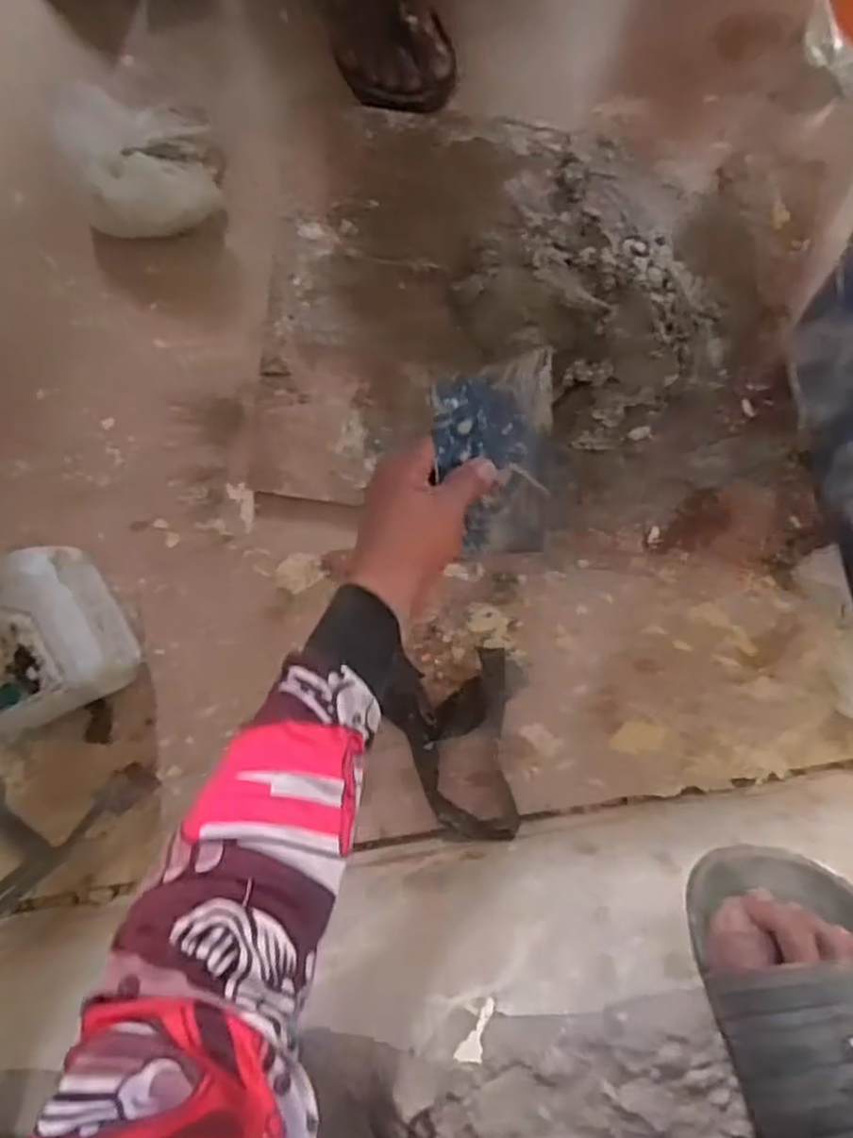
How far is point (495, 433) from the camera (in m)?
0.518
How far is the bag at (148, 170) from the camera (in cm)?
69.2
